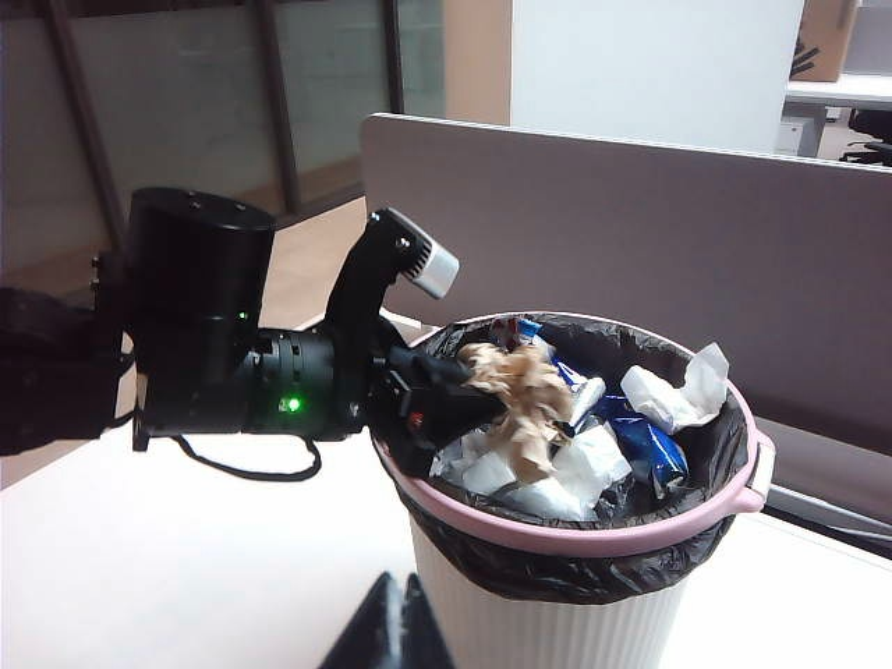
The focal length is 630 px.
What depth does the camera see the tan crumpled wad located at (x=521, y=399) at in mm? ~415 mm
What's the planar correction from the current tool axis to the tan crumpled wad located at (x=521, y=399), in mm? right by 48 mm, then down by 172 mm
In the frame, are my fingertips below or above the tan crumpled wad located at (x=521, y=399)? below
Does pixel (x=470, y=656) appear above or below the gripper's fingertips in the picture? below
